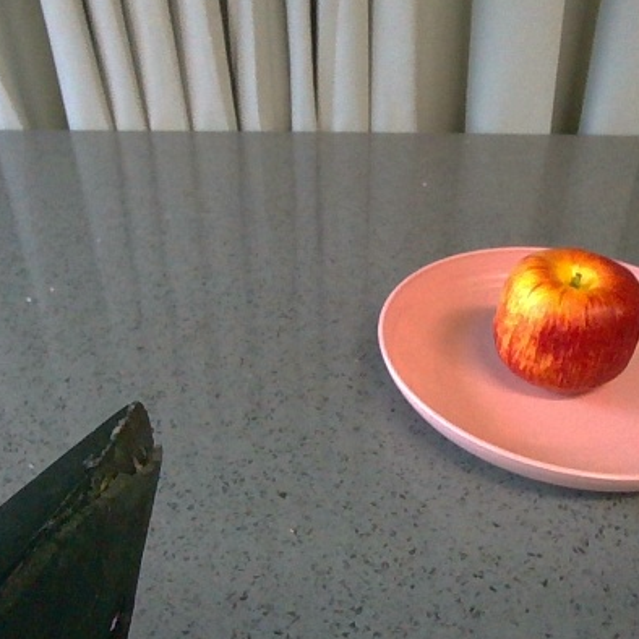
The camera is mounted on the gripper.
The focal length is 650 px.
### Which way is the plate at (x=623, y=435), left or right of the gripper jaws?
Right.

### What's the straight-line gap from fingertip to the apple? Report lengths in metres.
Roughly 0.212 m.

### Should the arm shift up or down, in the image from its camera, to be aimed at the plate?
Down.

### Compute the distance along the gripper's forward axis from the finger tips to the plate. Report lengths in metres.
Roughly 0.147 m.

